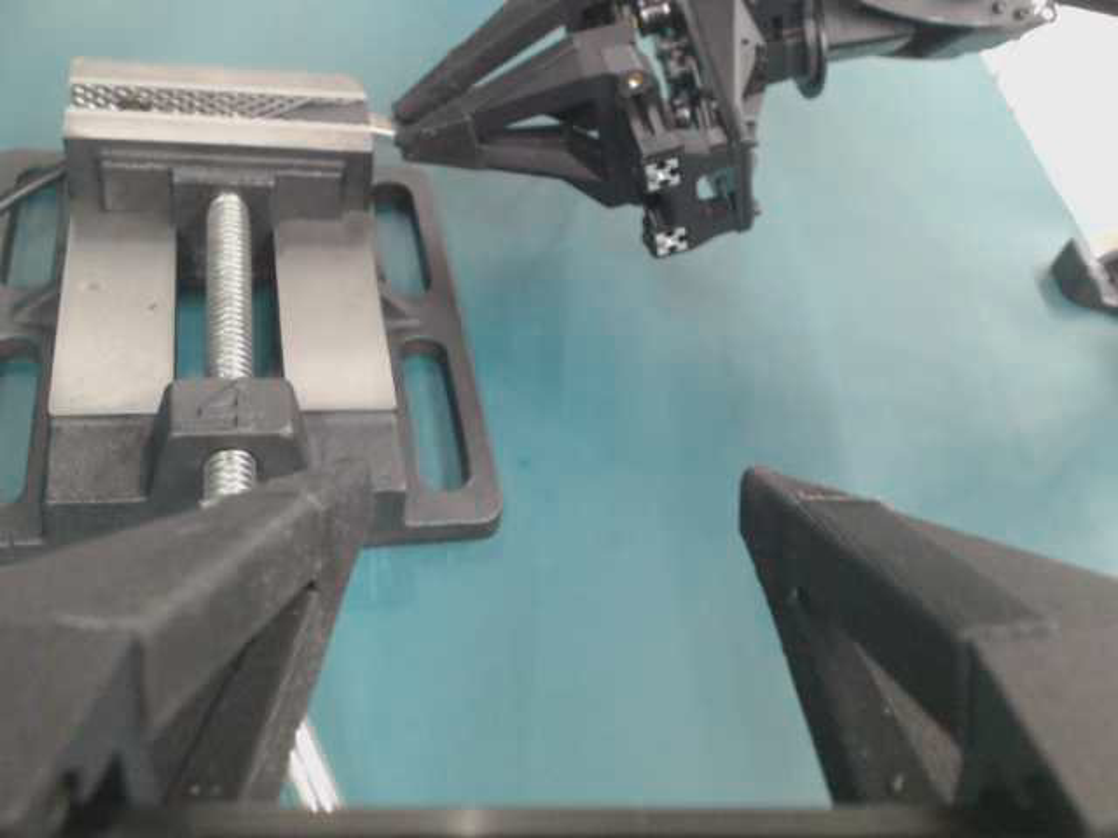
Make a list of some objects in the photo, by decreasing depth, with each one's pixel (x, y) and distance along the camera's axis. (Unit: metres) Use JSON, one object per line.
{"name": "black plastic part", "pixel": [652, 105], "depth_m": 0.332}
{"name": "gray metal vise", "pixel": [220, 318], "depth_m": 0.321}
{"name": "black plastic part", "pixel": [86, 477], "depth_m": 0.292}

